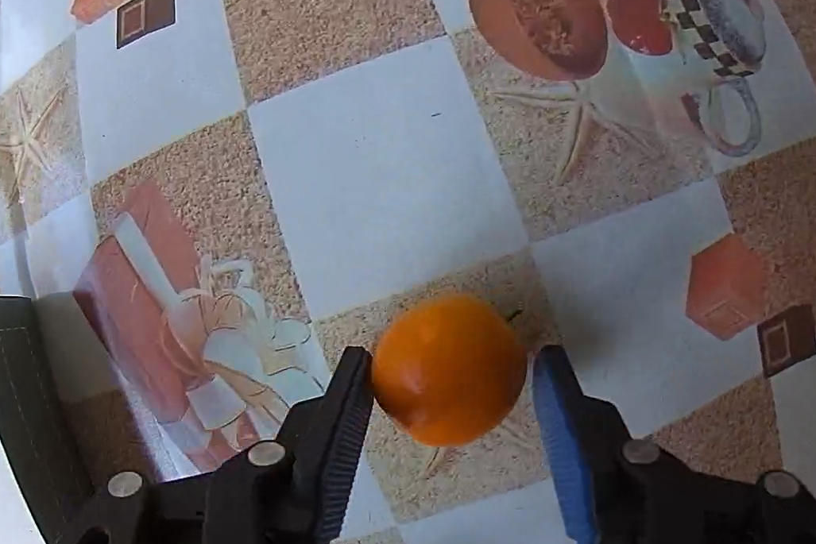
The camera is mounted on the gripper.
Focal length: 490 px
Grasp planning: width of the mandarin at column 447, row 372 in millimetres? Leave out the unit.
33

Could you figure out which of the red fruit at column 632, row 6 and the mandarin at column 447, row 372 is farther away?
red fruit

